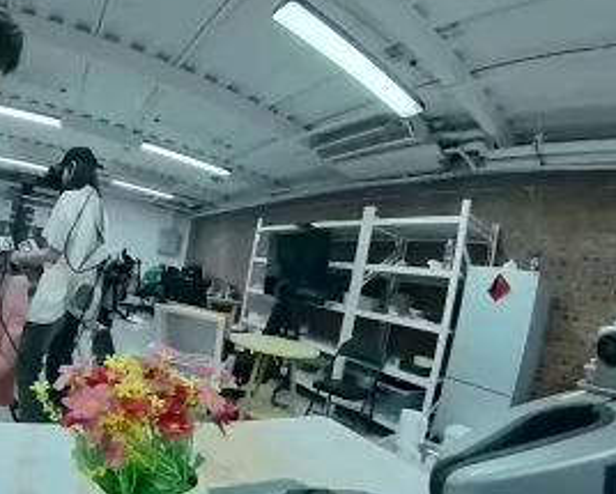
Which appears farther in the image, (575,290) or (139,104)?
(139,104)

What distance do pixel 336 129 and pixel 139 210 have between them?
3550 millimetres

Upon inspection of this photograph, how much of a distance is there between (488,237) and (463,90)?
1.213 m

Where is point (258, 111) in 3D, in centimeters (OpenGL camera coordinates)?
(-49.3, 139.9, -355.5)

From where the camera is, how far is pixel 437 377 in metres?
2.365

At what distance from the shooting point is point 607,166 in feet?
7.097

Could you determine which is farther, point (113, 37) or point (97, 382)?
point (113, 37)

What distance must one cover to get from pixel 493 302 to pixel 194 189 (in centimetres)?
479.8

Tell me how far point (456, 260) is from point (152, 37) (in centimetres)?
298.5

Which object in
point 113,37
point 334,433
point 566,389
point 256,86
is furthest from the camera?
point 256,86

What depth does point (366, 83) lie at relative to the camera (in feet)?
7.401

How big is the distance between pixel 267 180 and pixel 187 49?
9.085 ft

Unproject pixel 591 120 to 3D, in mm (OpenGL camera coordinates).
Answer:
(2253, 1122, -2387)

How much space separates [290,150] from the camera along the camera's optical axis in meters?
4.447

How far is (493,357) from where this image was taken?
6.873 feet

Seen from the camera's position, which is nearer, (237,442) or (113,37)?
(237,442)

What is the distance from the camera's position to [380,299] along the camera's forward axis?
3.419 m

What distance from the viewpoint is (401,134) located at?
314.6 centimetres

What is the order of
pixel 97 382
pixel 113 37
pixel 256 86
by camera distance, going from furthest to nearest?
pixel 256 86
pixel 113 37
pixel 97 382

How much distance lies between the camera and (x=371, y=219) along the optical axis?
10.570 feet

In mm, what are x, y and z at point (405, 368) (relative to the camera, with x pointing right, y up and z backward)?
(813, -978, -2670)

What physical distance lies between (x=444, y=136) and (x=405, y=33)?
4.310 feet

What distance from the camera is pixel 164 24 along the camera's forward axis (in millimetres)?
2479
